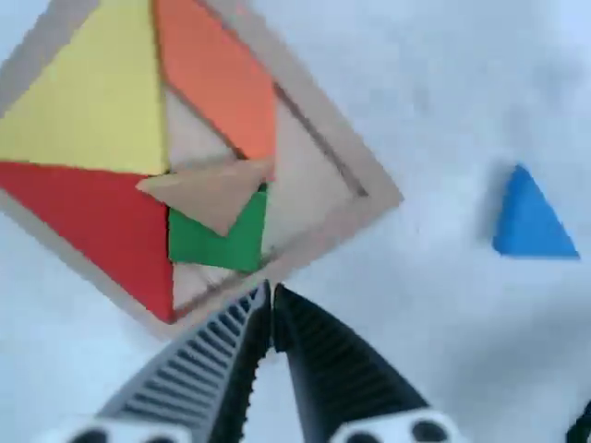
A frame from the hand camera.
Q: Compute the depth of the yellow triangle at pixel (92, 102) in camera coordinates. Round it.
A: 14 cm
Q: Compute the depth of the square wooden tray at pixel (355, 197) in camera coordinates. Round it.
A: 16 cm
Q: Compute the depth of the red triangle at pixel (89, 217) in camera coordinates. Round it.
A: 15 cm
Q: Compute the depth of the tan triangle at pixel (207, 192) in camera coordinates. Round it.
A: 15 cm
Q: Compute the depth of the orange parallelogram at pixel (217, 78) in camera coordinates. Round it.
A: 13 cm
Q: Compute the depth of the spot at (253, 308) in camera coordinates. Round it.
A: 11 cm
